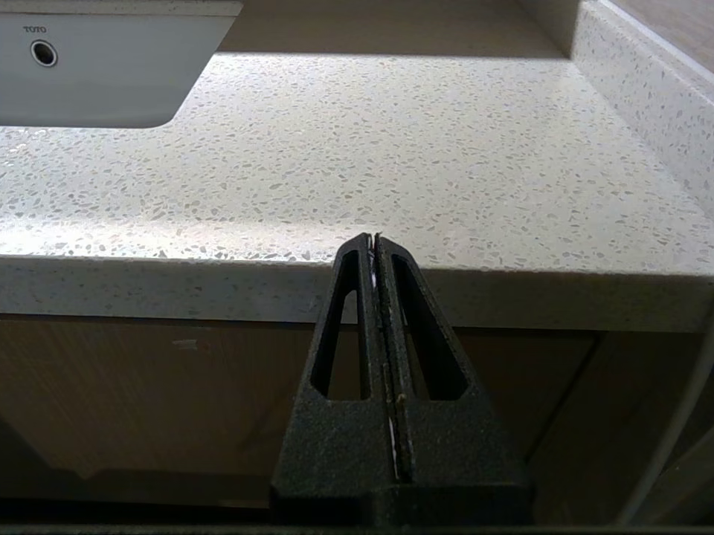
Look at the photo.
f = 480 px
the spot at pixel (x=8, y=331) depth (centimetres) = 18.1
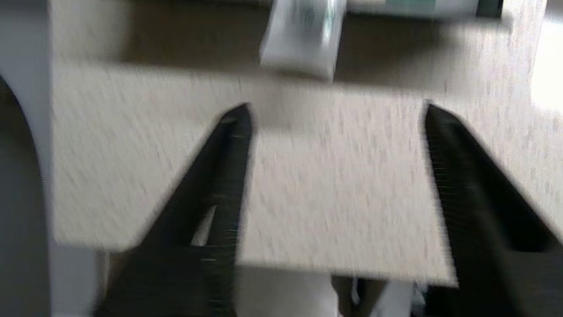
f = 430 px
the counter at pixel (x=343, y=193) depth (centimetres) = 29.0
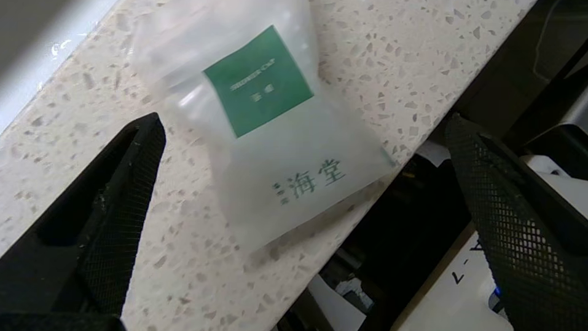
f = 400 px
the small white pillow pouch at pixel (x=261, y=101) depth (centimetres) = 13.4
